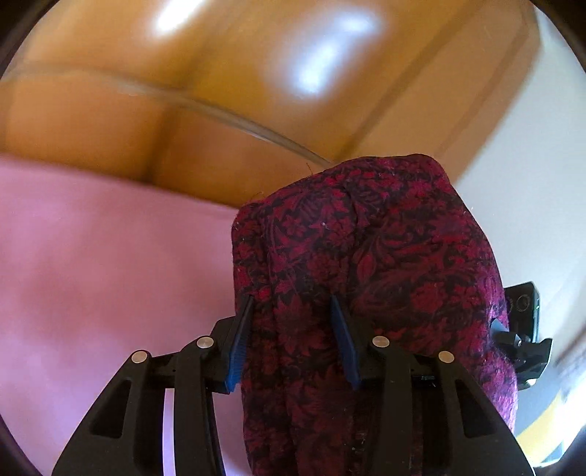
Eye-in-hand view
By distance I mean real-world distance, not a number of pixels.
Point <172, 290> and point <262, 324> sit about 14.7 cm from each other.
Between point <258, 130> and point <262, 324>, the greater distance from the camera belongs to point <258, 130>.
Seen from the camera, point <172, 290> lies at a depth of 20.8 cm.
Measured in 3D, the distance from point <265, 353> to point <302, 84> is 40.6 cm.
Straight-line distance, point <222, 251> to point <207, 379>: 25.8 cm.
The camera's distance to point <302, 84> is greater than its distance to point <207, 379> by 26.8 cm.
From where the picture was taken, point <222, 251> is about 30.5 cm away.
